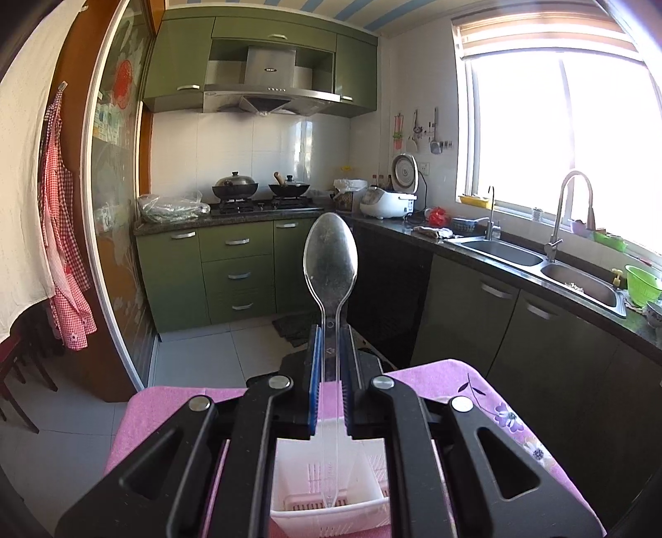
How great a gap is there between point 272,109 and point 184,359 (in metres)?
1.791

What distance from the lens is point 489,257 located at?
78.7cm

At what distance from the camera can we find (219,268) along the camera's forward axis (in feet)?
4.806

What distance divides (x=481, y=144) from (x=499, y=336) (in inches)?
47.63

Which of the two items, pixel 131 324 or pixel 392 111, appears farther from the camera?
pixel 392 111

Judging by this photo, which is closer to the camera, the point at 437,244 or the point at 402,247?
the point at 437,244

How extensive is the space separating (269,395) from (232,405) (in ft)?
0.052

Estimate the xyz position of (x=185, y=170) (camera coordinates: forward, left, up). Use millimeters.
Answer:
(1591, 1069, 755)

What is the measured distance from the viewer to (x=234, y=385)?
1.196 meters

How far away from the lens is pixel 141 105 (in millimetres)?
1033

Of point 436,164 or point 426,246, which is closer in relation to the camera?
point 426,246

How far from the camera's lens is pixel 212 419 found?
0.062 metres

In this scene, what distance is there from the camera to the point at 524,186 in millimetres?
1061

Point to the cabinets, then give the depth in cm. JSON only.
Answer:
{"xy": [538, 331], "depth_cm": 56.5}

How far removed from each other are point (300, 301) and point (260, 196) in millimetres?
889

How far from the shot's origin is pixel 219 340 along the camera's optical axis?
1549mm

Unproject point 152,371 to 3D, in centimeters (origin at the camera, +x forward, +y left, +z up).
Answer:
(113.0, 101.5, -57.8)

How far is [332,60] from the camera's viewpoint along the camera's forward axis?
1441mm

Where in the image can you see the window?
(558, 137)
